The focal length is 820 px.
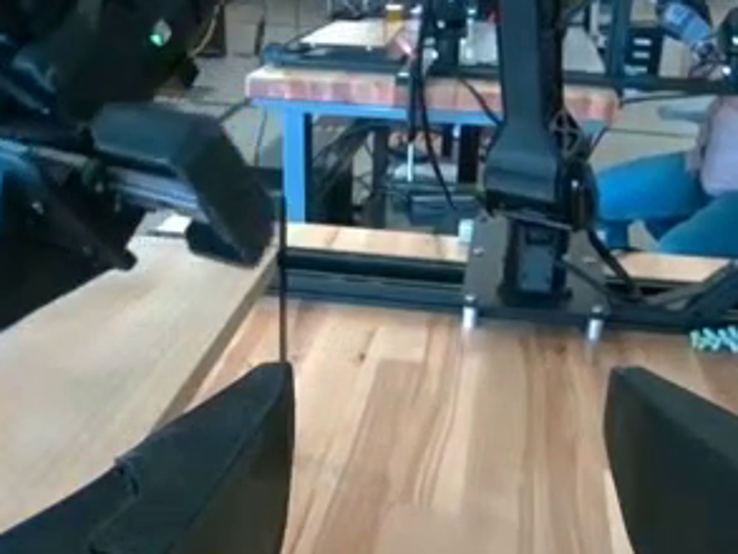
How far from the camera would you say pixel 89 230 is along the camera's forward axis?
264 millimetres

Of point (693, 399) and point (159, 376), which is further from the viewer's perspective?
point (159, 376)

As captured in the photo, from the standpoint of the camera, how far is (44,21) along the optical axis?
23.6 cm

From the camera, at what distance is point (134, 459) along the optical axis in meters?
0.075

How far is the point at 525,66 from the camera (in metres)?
0.601

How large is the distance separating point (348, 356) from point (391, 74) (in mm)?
1211

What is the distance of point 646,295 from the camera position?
711mm

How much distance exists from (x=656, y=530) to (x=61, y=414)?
27.8 cm

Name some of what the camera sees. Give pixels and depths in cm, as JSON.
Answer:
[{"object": "shelf board", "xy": [1, 452], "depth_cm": 30.0}, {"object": "table", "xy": [424, 409], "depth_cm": 59.2}]

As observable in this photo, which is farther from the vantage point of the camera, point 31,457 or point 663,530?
point 31,457

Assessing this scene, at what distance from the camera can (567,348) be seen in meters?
0.674

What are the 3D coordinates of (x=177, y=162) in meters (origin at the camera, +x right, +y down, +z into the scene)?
(-0.054, -0.033, 0.234)

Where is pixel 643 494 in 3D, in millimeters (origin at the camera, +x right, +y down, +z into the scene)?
(32, 25, 93)

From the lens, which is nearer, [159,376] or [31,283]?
[31,283]

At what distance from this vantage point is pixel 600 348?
2.213ft

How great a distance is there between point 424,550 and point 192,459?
16.17 inches

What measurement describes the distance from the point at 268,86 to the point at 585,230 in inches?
46.86

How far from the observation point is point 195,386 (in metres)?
0.354
